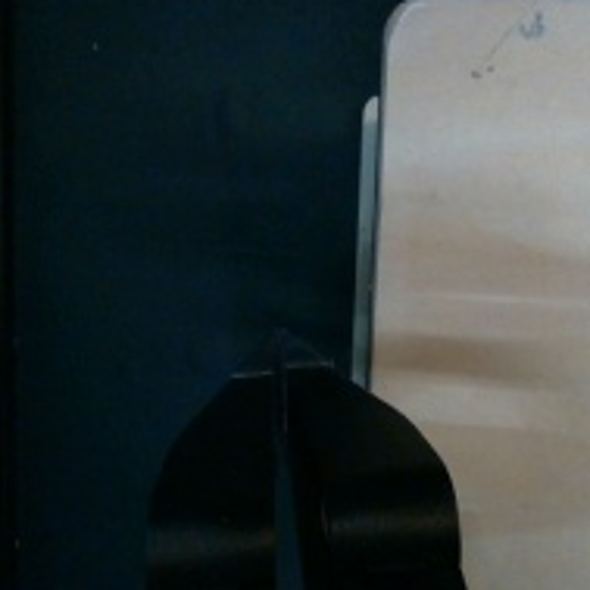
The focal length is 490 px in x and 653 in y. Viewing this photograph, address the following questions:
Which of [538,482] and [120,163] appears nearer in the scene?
[538,482]

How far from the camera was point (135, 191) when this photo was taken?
27.6cm

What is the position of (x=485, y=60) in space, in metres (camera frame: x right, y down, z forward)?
(0.054, -0.050, 0.140)

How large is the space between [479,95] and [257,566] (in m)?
0.115

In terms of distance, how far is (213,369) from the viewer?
0.283 meters

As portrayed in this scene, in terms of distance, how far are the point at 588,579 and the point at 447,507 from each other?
0.344 ft

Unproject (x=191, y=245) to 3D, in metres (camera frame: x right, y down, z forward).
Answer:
(-0.059, -0.021, 0.275)

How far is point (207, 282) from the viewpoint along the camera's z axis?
27.7 cm

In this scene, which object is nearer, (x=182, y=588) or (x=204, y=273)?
(x=182, y=588)

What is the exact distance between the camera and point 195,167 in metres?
0.270

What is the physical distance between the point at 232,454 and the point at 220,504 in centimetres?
1.2

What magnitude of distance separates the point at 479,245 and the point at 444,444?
0.147 feet

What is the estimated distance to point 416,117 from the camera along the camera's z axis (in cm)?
14.1

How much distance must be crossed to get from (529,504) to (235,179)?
0.602 feet

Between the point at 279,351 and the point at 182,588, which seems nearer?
the point at 182,588

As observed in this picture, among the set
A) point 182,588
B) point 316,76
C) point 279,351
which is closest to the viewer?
point 182,588

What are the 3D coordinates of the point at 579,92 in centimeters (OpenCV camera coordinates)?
(7.8, -4.2, 13.8)

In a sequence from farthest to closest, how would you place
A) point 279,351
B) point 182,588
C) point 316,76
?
point 316,76
point 279,351
point 182,588

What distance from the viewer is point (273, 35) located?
0.852ft

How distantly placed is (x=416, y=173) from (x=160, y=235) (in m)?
0.175

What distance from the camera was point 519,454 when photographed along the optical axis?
0.146 metres

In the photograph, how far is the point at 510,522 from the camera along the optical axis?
0.148 m

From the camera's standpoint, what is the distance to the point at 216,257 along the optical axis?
275 mm
